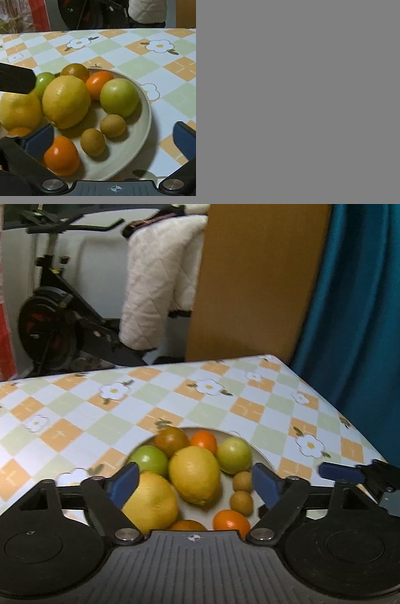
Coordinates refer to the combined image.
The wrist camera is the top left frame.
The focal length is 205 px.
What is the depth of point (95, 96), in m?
0.255
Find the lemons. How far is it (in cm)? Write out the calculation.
Location: (66, 101)
Edges: (48, 118), (84, 82)
Span in the image = sqrt((84 - 48)^2 + (118 - 82)^2) = 51 px
Physical span: about 5.8 cm
Distance from the camera = focal length * physical span / span in the image = 205 * 5.8 / 51 = 23.3 cm
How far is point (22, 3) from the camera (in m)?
1.037
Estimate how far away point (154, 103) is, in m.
0.265
